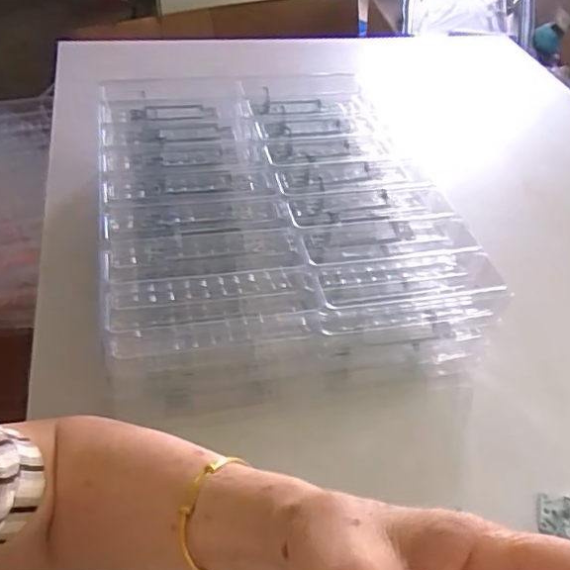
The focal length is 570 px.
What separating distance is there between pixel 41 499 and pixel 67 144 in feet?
1.91

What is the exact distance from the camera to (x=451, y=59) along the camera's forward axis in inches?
43.83

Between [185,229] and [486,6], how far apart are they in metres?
2.53

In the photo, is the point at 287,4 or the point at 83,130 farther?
the point at 287,4

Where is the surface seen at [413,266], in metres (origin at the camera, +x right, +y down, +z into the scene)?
(0.120, -0.017, 0.528)

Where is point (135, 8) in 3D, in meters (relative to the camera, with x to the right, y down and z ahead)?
(-0.687, -1.269, 2.629)

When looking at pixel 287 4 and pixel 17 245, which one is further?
pixel 287 4

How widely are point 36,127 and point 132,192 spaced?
55.9cm

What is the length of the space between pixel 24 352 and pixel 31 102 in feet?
1.66

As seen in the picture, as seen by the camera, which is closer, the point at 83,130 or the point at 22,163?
the point at 83,130

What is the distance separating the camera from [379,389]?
1.756 feet

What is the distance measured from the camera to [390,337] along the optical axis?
0.50m

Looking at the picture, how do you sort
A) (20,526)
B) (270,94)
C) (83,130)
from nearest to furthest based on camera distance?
(20,526)
(270,94)
(83,130)

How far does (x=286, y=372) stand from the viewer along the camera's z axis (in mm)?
479

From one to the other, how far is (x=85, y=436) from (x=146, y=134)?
40.3 centimetres

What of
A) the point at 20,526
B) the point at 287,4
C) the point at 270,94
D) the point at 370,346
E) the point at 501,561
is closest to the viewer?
the point at 501,561

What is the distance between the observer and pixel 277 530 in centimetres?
27.6

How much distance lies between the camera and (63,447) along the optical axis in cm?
37.3

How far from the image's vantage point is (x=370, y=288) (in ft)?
1.68

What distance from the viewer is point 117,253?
0.52m

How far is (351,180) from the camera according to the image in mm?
637

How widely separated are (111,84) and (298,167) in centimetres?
26.7

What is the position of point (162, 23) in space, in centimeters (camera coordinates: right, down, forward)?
(-39.2, -84.1, 184.0)
